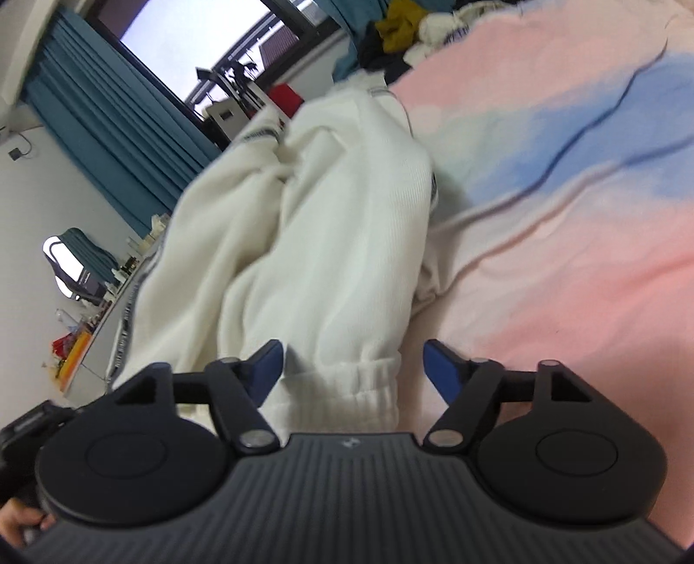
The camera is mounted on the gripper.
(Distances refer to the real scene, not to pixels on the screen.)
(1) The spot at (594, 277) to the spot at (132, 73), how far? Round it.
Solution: roughly 2.2 m
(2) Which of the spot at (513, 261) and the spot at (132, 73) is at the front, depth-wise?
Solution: the spot at (513, 261)
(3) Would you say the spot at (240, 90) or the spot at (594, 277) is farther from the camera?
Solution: the spot at (240, 90)
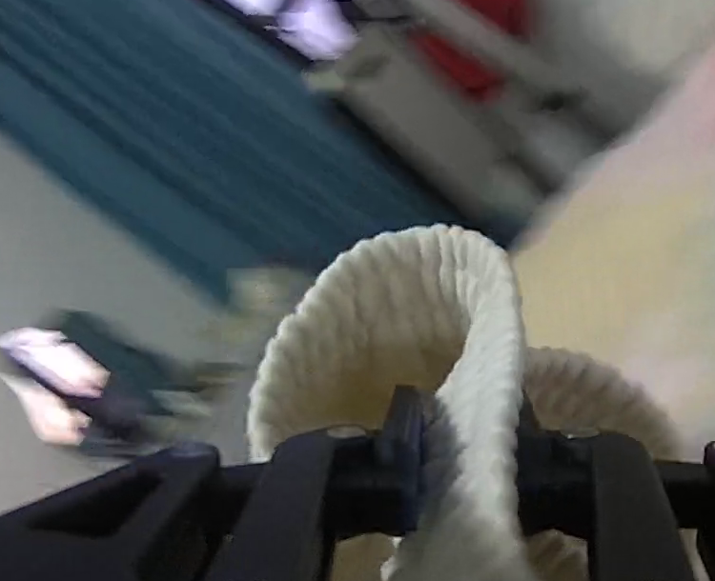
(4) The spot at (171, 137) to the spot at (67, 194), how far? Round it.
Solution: roughly 0.6 m
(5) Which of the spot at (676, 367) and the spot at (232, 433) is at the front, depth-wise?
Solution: the spot at (676, 367)
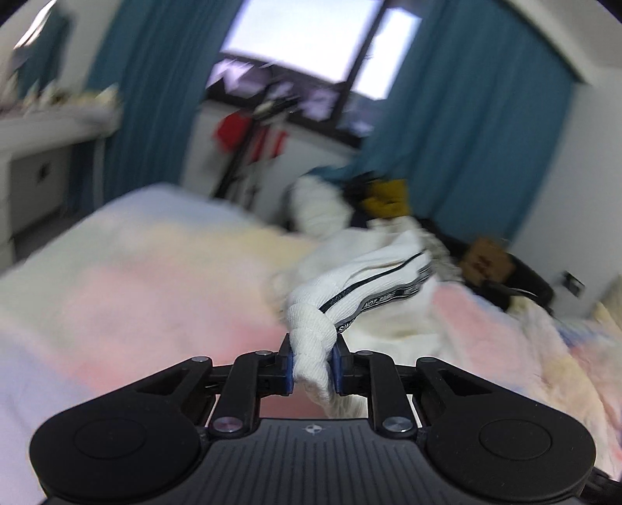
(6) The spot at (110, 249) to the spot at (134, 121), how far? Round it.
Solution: roughly 1.6 m
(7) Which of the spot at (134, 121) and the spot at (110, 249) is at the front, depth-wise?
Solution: the spot at (110, 249)
